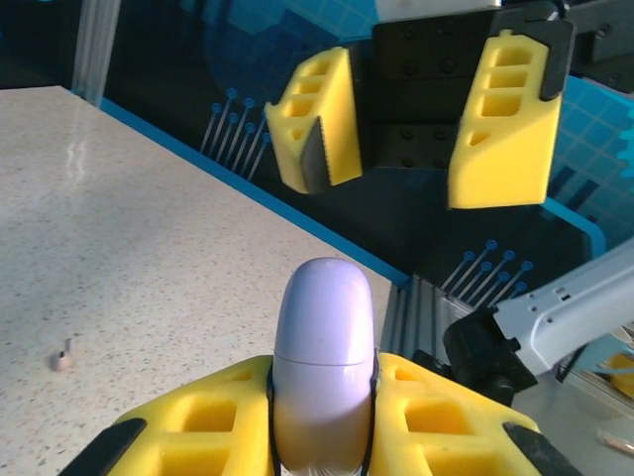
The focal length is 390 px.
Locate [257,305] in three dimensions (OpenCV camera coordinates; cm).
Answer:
(-7.5, 8.6, 48.4)

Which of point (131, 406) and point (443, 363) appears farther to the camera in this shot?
point (443, 363)

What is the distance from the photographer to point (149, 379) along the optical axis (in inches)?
13.67

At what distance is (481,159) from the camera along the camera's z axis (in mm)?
108

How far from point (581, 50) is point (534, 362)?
28.1 centimetres

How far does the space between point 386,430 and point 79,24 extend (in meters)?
0.86

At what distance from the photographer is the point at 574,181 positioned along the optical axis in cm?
60.8

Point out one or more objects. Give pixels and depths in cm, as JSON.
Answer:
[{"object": "lavender case", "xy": [325, 337], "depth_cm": 7.0}, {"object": "pale earbud", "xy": [62, 358], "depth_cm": 31.1}]

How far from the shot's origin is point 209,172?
0.72 m

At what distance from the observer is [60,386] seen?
309 millimetres

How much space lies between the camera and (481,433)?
0.06m

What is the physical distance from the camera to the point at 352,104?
6.49 inches

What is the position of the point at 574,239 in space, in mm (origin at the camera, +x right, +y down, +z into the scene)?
(431, 3, 640)

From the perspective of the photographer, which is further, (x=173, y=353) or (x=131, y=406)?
(x=173, y=353)

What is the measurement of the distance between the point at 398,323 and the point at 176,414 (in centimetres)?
57.0

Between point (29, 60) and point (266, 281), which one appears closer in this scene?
point (266, 281)

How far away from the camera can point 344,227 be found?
0.74m

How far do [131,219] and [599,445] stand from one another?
0.75 metres
